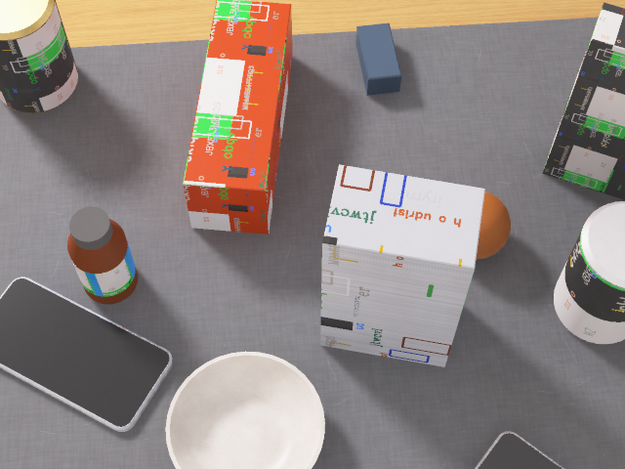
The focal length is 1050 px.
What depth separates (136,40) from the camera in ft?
6.338

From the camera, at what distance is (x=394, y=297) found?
741 millimetres

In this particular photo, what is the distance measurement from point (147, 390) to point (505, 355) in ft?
0.932

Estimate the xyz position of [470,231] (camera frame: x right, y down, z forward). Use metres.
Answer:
(0.104, -0.002, 0.694)

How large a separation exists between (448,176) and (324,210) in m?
0.115

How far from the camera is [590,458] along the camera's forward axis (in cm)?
80.0

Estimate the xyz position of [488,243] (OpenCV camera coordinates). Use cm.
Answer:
(14.2, 0.7, 84.2)

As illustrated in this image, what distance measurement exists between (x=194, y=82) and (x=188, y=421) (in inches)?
12.93

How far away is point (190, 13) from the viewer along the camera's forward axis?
196.3 cm

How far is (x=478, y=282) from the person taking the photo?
87.1 cm

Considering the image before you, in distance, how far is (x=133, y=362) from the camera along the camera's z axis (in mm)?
829

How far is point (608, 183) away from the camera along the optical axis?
2.942 feet

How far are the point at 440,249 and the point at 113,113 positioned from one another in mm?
391

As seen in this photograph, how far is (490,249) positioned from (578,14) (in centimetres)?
124.8

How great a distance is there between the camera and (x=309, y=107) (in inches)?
37.61

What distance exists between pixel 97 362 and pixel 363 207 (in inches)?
10.50

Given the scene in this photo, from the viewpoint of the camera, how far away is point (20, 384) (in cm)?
82.9

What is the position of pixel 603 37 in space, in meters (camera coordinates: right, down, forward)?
(0.211, -0.143, 0.760)
